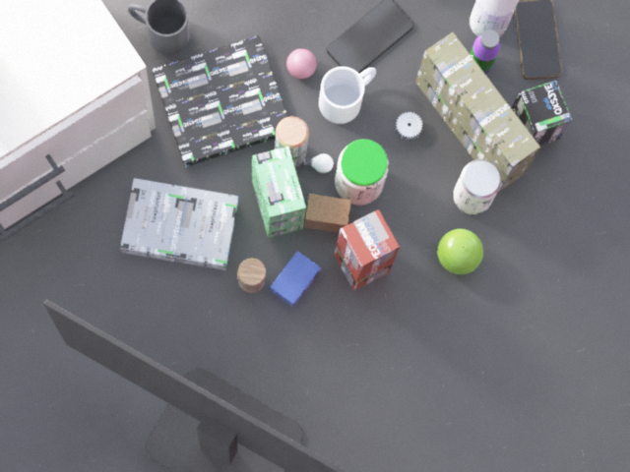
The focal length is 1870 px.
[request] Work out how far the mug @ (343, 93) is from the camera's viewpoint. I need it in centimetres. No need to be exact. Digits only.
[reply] 317
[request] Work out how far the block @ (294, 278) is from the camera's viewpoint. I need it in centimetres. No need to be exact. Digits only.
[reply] 307
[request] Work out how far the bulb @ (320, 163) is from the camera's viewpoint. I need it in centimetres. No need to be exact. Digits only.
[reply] 311
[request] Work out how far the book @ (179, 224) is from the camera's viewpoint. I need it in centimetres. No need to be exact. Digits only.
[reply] 307
